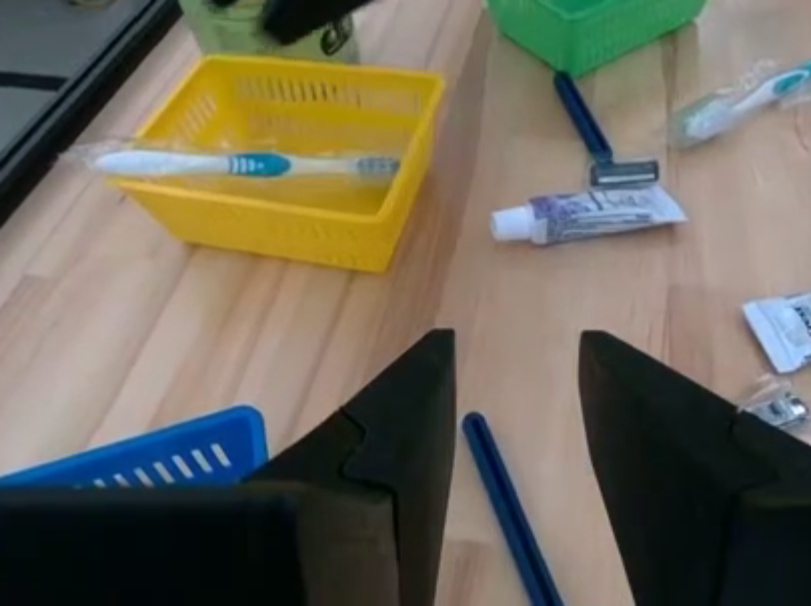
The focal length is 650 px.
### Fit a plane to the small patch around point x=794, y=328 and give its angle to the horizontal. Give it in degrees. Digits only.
13

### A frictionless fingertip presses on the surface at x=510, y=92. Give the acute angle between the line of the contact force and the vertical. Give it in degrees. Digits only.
0

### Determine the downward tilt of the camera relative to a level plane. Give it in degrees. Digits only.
53

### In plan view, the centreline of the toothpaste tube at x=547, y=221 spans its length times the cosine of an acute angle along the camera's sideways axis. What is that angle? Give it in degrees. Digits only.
10

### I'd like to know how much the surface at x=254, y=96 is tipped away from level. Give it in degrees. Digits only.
80

